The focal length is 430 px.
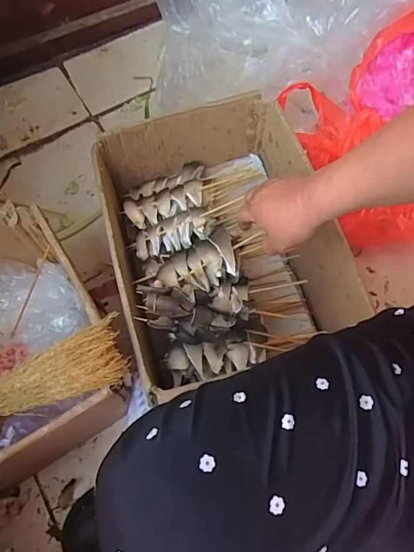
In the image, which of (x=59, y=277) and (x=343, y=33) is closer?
(x=59, y=277)

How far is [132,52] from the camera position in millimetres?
1036

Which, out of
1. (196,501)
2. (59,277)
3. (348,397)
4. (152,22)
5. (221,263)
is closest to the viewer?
(196,501)

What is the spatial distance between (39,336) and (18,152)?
1.607 ft

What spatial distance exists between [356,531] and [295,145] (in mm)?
519

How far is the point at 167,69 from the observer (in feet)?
2.975

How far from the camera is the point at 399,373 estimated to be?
273mm

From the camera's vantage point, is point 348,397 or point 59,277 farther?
point 59,277

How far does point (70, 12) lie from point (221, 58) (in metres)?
0.375

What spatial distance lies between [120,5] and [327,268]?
85.5 centimetres

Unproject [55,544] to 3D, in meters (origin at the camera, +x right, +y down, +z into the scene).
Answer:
(-0.221, 0.392, 0.624)

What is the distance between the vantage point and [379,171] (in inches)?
14.41

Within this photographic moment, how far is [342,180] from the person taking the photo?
0.397 metres

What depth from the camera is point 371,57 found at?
0.845 meters

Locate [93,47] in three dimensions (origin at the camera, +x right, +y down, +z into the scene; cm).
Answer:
(-28.2, -56.8, 106.4)

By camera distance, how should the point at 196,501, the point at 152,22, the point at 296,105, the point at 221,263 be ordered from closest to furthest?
1. the point at 196,501
2. the point at 221,263
3. the point at 296,105
4. the point at 152,22

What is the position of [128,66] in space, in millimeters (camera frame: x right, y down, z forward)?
(-188, -502, 1027)

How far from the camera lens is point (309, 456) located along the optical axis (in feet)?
0.756

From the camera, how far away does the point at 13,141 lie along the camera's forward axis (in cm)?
94.3

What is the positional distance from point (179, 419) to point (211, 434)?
0.021m

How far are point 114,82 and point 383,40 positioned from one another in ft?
1.934

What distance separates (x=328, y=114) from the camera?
86.1cm

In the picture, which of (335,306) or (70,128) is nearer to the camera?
(335,306)
